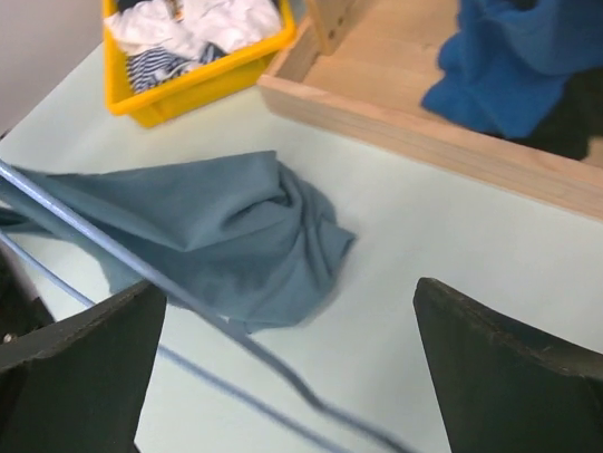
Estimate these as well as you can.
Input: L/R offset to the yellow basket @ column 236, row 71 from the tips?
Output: Left: 65 millimetres
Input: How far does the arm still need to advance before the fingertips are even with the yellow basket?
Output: 397 millimetres
